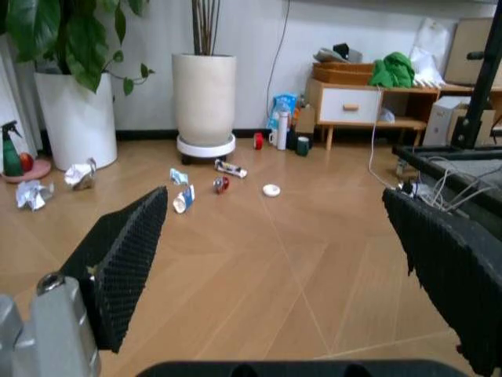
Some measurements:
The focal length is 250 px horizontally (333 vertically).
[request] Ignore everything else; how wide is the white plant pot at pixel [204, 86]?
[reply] About 366 millimetres across.
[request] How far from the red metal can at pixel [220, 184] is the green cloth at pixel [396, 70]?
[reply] Around 1586 millimetres, point to point.
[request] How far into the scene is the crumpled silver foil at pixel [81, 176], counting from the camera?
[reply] It's about 1258 millimetres away.
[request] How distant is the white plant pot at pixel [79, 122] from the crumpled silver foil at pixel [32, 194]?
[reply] Straight line: 399 millimetres.
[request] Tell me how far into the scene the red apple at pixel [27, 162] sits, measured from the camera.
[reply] Depth: 1385 millimetres.
